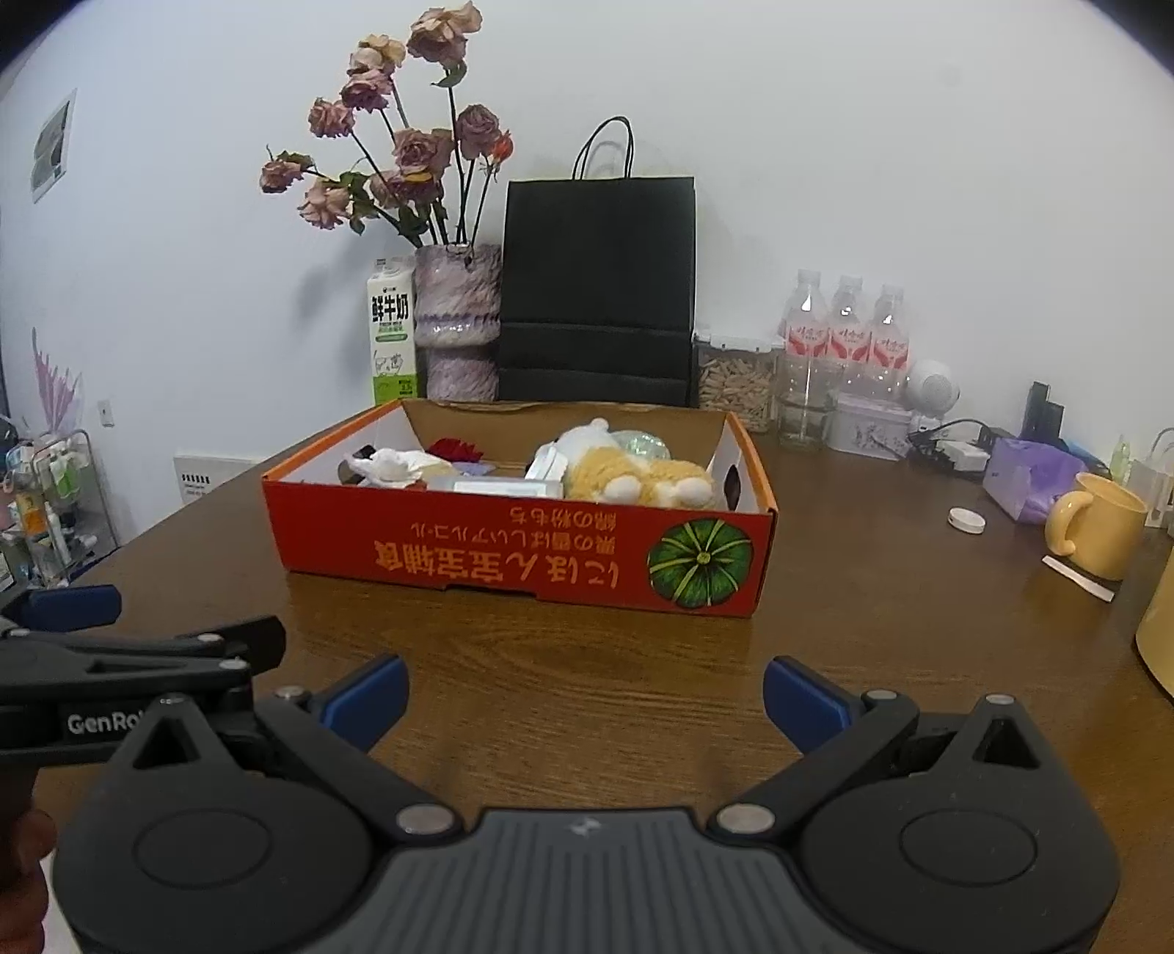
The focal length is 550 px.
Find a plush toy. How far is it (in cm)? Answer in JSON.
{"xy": [605, 475], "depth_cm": 34.6}
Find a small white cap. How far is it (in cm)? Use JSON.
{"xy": [968, 521], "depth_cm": 43.9}
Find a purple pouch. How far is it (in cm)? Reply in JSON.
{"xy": [1025, 478], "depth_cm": 44.6}
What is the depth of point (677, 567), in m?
0.308
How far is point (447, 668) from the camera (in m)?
0.278
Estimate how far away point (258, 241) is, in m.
0.832
